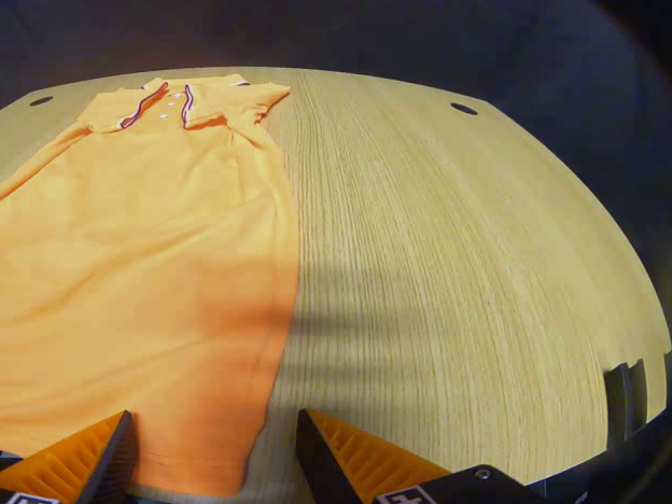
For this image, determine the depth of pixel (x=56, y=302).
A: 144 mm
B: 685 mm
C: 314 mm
A
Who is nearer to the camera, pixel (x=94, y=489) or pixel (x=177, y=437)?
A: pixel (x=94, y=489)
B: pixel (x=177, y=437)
A
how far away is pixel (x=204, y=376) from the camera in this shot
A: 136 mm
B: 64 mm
A
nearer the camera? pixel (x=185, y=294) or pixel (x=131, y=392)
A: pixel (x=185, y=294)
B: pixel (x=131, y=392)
B
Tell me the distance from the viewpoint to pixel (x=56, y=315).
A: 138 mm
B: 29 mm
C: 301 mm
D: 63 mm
A
